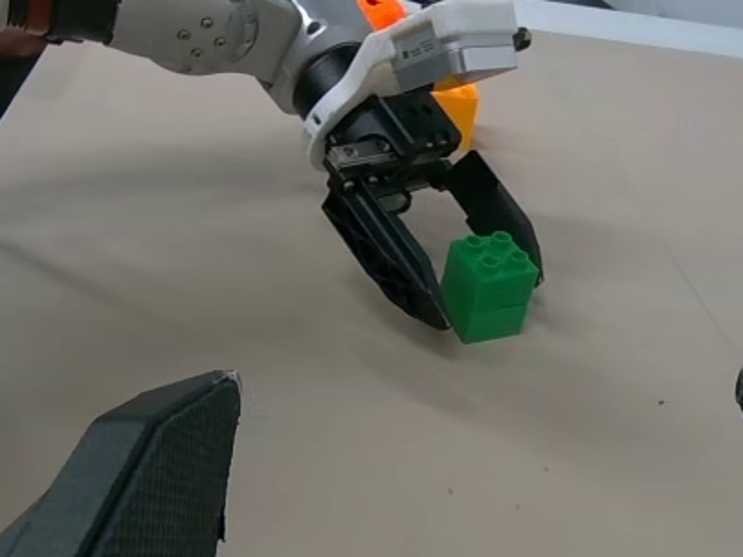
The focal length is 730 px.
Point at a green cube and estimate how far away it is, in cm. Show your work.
Position in the image: (490, 277)
Opposite edges: (481, 236), (500, 335)
Apparent size = √((500 − 481)² + (335 − 236)²) = 101 px
Real size ≈ 4.7 cm
Distance from the camera = focal length × real size ÷ apparent size = 730 × 4.7 ÷ 101 = 34.0 cm
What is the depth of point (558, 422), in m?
0.305
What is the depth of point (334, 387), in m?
0.297
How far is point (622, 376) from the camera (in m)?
0.334
